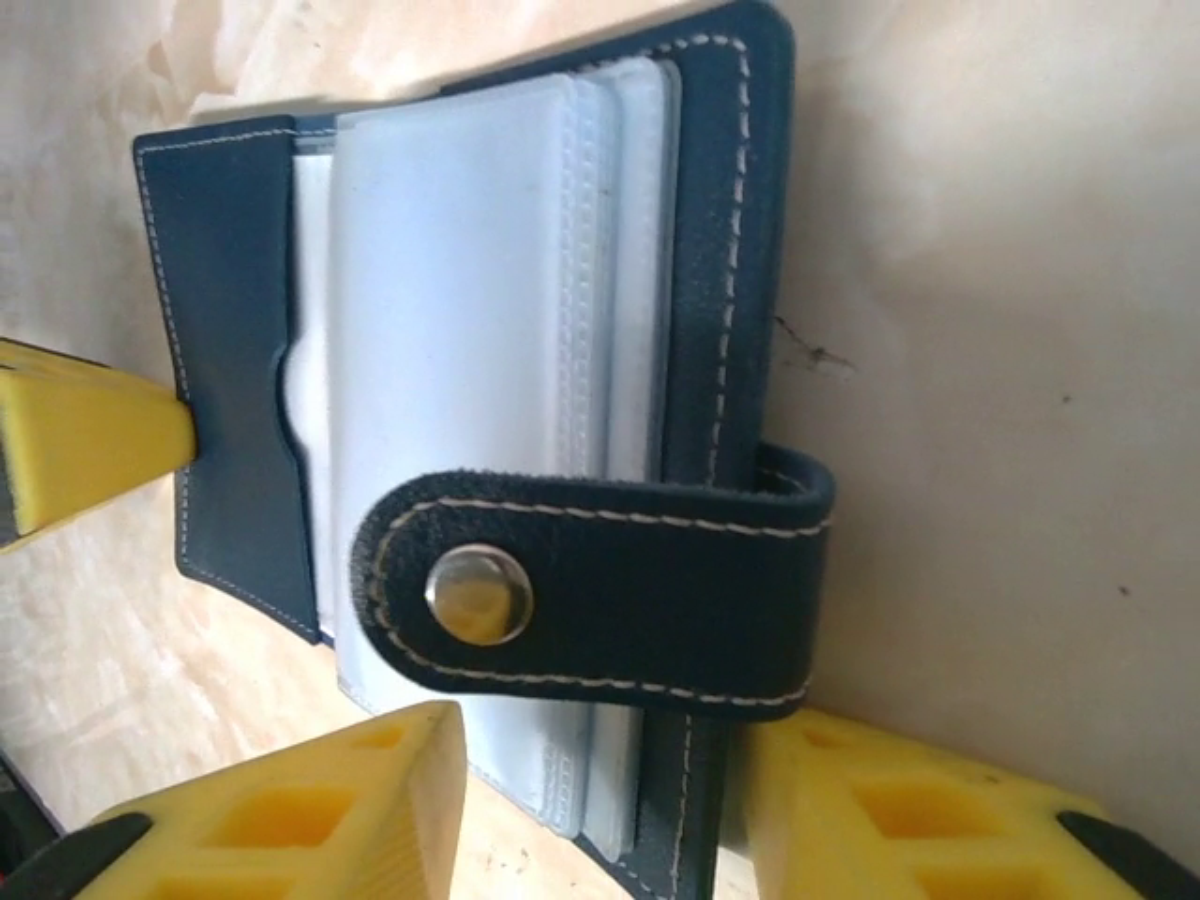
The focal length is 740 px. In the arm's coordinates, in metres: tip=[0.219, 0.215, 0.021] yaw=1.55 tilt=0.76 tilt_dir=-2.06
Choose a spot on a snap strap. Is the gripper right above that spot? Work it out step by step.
Snap strap: pixel (600, 591)
Going straight down, the gripper lands at: (605, 736)
Gap right in the image ≈ 0.015 m
Gap up in the image ≈ 0.026 m
Image right, in the arm's axes = (cos(yaw), sin(yaw)) = (cos(1.55), sin(1.55)) = (0.021, 1.000)
Image up, in the arm's axes = (-sin(yaw), cos(yaw)) = (-1.000, 0.021)
Move = gap right × image right + gap up × image up = 0.015 × (0.021, 1.000) + 0.026 × (-1.000, 0.021) = (-0.026, 0.016) m
New position = tip + move = (0.219, 0.215) + (-0.026, 0.016) = (0.193, 0.231) m
Length of the move = √((-0.026)² + 0.016²) = 0.031 m
Lined up (within 0.02 m)? 0.031 ≥ 0.02, so no
